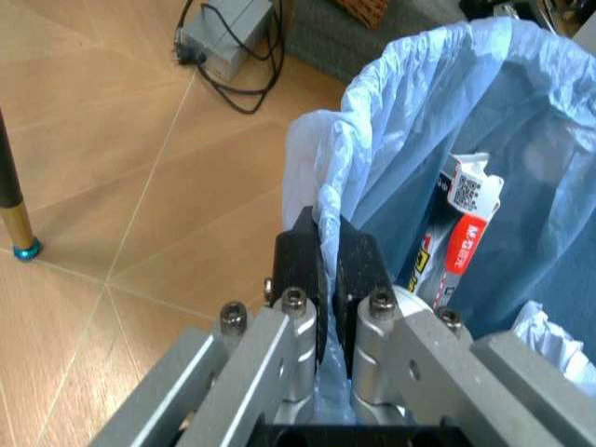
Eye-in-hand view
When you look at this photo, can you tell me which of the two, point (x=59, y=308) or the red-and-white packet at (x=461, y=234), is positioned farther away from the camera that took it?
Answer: point (x=59, y=308)
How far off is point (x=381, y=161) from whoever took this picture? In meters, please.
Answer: 0.165 m
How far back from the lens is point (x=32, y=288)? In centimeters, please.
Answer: 45.1 cm
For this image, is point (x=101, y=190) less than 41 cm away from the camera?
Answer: no
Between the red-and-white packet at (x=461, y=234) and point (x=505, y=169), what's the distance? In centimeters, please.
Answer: 3.9 cm
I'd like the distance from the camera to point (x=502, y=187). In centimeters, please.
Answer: 19.1 cm
